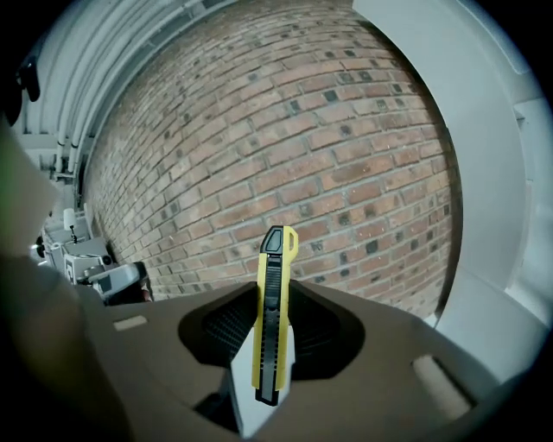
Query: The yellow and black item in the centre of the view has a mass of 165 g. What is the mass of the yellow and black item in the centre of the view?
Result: The yellow and black item has a mass of 165 g.
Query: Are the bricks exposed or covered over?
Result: The bricks are exposed.
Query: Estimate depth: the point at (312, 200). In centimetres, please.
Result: 35.6
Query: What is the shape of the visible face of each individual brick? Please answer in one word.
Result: Rectangular
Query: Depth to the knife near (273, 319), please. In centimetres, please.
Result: 9.6
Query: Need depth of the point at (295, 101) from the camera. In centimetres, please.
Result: 30.0
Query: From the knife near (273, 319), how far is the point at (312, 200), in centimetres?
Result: 31.1
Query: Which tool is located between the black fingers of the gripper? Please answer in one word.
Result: Knife
